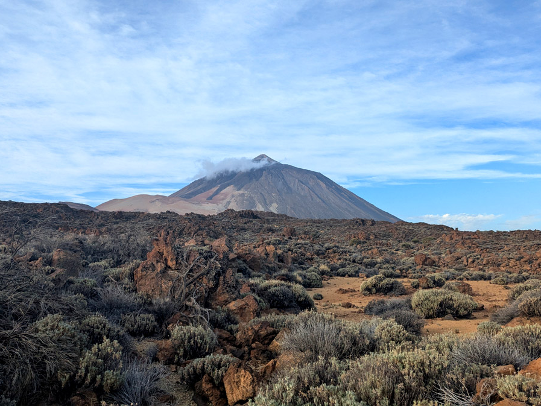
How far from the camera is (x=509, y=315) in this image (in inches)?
284

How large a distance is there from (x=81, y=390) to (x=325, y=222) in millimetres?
45232

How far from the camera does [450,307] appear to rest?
27.7 feet

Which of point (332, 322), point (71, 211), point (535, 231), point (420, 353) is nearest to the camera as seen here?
point (420, 353)

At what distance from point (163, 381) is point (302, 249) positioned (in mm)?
20682

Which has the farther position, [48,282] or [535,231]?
[535,231]

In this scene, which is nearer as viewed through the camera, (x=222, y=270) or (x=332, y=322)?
(x=332, y=322)

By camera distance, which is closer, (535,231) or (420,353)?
(420,353)

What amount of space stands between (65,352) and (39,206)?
44166mm

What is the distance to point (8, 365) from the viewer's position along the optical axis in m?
3.40

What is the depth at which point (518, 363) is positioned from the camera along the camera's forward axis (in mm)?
3492

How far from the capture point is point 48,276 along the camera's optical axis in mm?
6041

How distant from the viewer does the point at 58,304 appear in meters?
4.85

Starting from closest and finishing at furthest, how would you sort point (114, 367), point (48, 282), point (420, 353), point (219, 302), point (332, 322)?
point (420, 353), point (114, 367), point (332, 322), point (48, 282), point (219, 302)

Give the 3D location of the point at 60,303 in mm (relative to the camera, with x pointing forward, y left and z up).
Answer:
(5013, 3052, -1457)

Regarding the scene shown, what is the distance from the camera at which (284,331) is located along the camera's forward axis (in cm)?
503

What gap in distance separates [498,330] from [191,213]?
46.7 meters

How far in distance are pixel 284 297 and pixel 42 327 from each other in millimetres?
5657

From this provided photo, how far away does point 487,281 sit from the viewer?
1506 cm

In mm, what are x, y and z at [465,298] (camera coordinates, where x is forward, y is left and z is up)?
(8605, -4825, -2369)

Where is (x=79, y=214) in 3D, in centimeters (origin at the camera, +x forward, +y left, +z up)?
(4087, 2252, -139)

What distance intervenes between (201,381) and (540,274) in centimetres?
1687

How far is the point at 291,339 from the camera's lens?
14.8 ft
